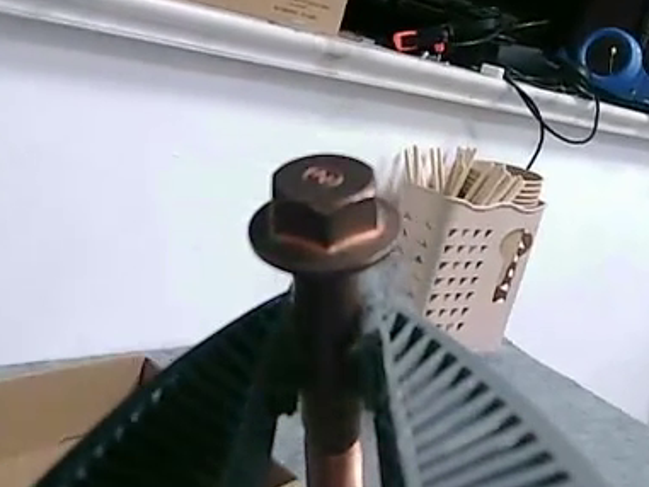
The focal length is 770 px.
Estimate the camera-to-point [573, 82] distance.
89.5 cm.
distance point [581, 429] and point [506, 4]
49.2 cm or so.
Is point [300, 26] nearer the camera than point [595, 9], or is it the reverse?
Point [300, 26].
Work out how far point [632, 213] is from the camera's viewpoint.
About 101.8 cm from the camera.
